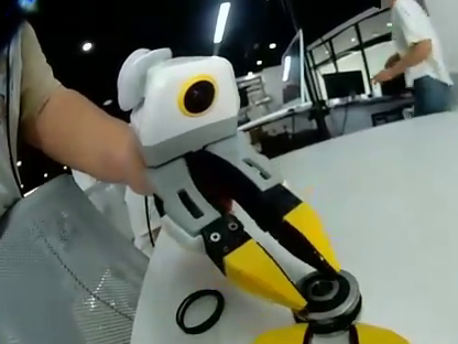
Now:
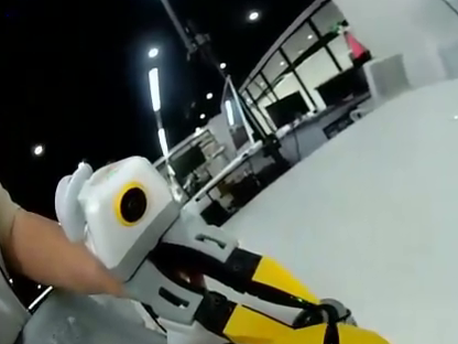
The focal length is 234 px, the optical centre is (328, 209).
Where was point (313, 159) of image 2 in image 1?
[360, 136]
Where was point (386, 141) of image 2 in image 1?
[437, 147]
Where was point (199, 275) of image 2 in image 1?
moved
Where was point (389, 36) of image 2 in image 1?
out of view
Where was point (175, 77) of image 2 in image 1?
[245, 17]
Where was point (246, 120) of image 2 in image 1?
[303, 78]
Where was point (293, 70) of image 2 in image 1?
[362, 49]
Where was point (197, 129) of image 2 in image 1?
[249, 73]
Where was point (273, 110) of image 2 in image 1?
[329, 80]
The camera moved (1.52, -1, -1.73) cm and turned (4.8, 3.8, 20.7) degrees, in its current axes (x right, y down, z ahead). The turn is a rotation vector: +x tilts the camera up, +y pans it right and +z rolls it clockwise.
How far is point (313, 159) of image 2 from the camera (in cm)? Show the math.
Same point in image 1: (360, 136)
Lens distortion: small
Without the rotation = (360, 136) rotated by (-4.8, -3.8, -20.7) degrees = (320, 153)
Shift in x = 320 - 313 = 7 px, too small to triangulate
Depth ≈ 63.0 cm
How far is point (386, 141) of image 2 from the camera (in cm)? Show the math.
Same point in image 1: (437, 147)
Lens distortion: too large to triangulate
Depth ≈ 43.8 cm
